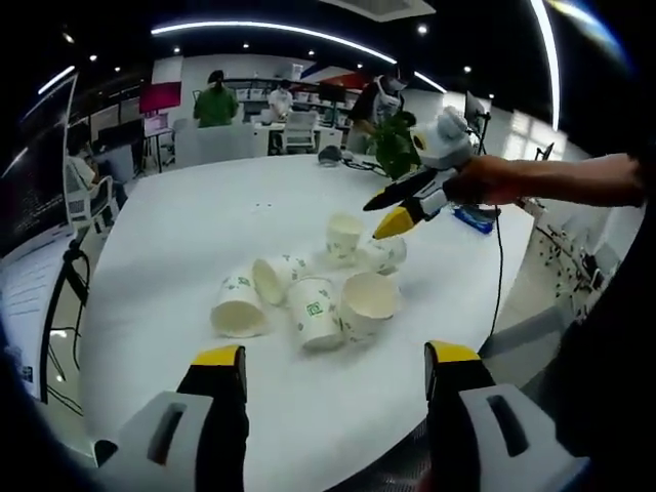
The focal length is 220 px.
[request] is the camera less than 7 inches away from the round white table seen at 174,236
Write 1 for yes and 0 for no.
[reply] 0
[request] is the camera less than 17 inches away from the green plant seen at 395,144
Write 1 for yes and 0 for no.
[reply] 0
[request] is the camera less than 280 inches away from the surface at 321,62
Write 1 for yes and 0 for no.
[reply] 1
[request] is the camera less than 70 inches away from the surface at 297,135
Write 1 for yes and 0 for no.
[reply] 0
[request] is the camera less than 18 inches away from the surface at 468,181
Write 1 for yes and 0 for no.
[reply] 1
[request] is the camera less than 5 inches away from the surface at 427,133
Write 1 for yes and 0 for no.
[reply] 0
